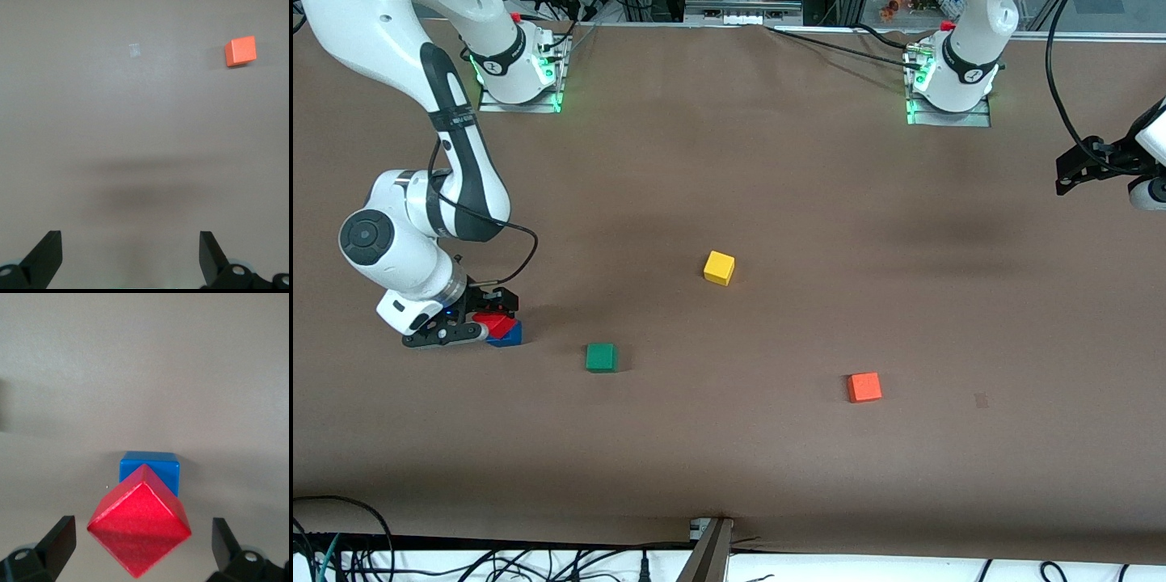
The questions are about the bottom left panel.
Find the real distance, not the image one, between the red block at (140, 526) and the blue cube at (149, 466). Don't use digits.
Answer: fifty-four millimetres
Which is nearer in depth, the blue cube at (149, 466) or the red block at (140, 526)?
Answer: the red block
What's the camera's distance to the spot at pixel (108, 425)? Don't use digits.
Answer: two hundred thirty-nine millimetres
Are the camera and the spot at pixel (200, 344) separated by more than 500 millimetres?
Answer: no
For this image, determine the depth of the spot at pixel (197, 513). Don't use digits.
Answer: two hundred forty-four millimetres
Measure the straight-line distance from the spot at pixel (201, 309) to the spot at pixel (108, 425). Don't use digits.
Answer: one hundred forty-seven millimetres
